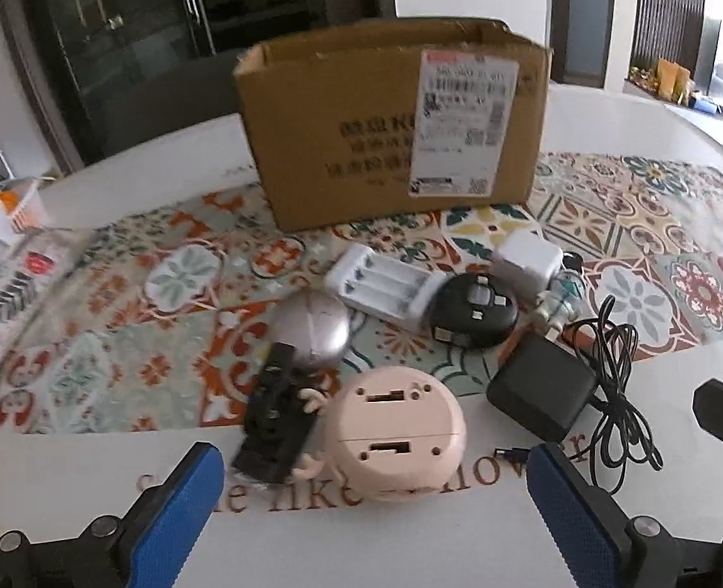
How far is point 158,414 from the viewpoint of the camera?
23.3 cm

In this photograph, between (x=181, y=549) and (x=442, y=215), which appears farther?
(x=442, y=215)

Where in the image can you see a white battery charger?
(379, 282)

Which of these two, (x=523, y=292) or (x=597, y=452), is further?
(x=523, y=292)

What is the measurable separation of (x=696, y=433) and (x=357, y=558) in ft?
0.751

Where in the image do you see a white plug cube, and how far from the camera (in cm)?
[527,260], 24.9 cm

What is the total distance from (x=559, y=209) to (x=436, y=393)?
0.250 m

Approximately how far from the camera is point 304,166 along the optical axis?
297 mm

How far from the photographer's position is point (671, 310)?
0.239 m

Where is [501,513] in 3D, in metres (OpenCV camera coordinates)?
(0.073, 0.113, 0.168)

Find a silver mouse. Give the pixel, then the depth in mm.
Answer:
(311, 329), 230 mm

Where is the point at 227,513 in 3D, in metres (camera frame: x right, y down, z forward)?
(-0.078, 0.121, 0.184)

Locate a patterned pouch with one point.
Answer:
[11, 282]

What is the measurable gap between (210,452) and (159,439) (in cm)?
15.7

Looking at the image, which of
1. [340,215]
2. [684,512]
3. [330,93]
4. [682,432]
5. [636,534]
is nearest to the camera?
[636,534]

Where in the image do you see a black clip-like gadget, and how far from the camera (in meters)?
(274, 414), 0.191 meters

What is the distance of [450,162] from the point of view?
0.987 ft

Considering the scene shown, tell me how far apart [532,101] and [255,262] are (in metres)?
0.264

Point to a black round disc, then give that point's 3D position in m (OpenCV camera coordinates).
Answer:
(473, 310), at (0.068, 0.009, 0.228)

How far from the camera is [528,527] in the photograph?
0.161m

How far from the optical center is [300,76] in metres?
0.240

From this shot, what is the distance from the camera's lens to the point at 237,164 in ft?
1.543

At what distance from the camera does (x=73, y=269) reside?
38.0cm
